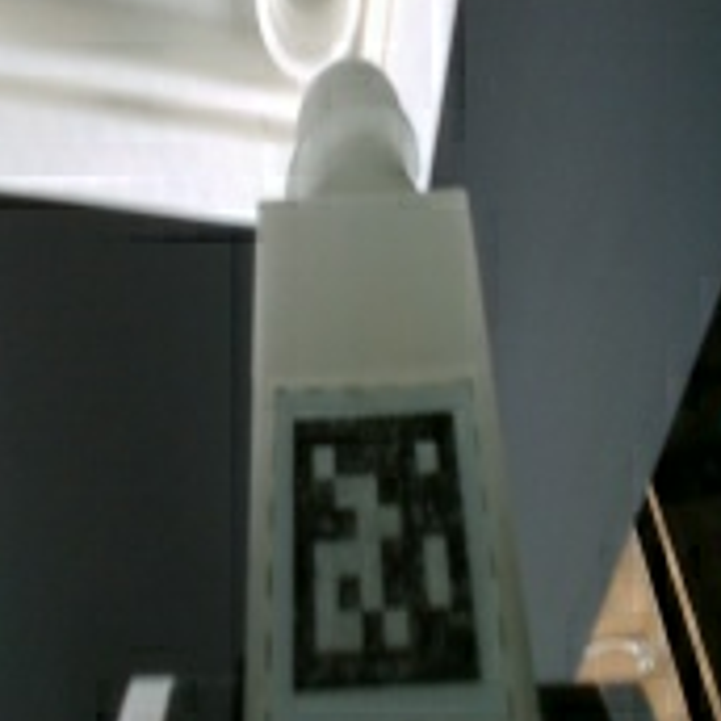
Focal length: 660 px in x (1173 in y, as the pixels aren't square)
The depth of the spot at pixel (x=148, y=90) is 212 mm.
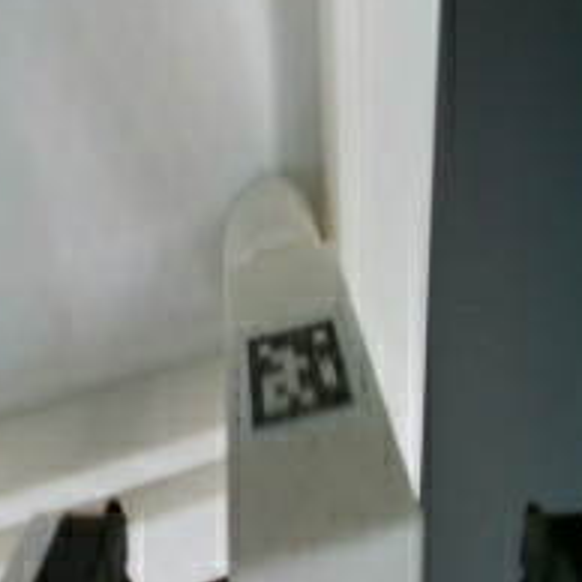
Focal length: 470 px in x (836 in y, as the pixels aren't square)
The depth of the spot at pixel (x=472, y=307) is 188 mm.
